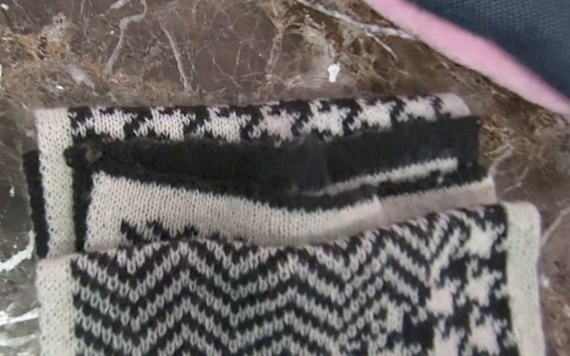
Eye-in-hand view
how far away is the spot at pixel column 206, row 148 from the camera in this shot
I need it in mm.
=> approximately 184 mm
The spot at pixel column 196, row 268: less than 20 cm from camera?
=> yes
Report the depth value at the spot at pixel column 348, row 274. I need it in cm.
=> approximately 18 cm
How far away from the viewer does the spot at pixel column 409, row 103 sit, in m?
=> approximately 0.25 m
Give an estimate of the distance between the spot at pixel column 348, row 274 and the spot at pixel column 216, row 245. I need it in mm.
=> approximately 55 mm
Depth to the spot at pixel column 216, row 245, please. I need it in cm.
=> approximately 17 cm
